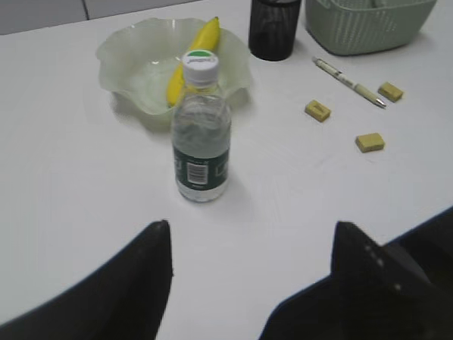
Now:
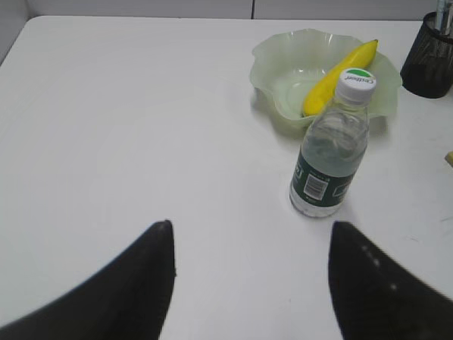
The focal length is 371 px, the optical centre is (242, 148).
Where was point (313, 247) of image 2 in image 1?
[213, 229]
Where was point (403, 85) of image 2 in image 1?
[253, 54]
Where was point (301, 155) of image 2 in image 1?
[174, 147]
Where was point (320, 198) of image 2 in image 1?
[206, 182]
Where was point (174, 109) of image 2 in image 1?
[25, 138]
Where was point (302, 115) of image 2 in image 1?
[169, 106]
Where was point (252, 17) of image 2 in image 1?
[88, 18]
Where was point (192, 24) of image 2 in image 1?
[20, 39]
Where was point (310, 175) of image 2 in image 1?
[188, 163]
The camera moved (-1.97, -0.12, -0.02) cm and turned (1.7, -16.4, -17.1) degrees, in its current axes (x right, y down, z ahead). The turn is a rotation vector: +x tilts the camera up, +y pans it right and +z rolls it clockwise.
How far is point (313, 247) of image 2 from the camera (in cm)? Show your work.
Same point in image 1: (213, 229)
Lens distortion: small
With the camera's turn undone = (213, 229) rotated by (-1.7, 16.4, 17.1) degrees = (294, 245)
Shift in x = 294 - 313 = -19 px
Pixels from centre = 294 - 242 = 52 px
Depth = (focal length * move right - pixels from centre * move ahead) / shift = (371 * (-1.97) - 52 * (-0.02)) / (-19) = (-730.87 - (-1.04)) / (-19) = -729.83 / (-19) = 38.4 cm
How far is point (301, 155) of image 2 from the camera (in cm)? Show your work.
Same point in image 1: (174, 147)
Lens distortion: small
With the camera's turn undone = (174, 147) rotated by (-1.7, 16.4, 17.1) degrees = (281, 154)
Shift in x = 281 - 301 = -20 px
Pixels from centre = 281 - 242 = 39 px
Depth = (focal length * move right - pixels from centre * move ahead) / shift = (371 * (-1.97) - 39 * (-0.02)) / (-20) = (-730.87 - (-0.78)) / (-20) = -730.09 / (-20) = 36.5 cm
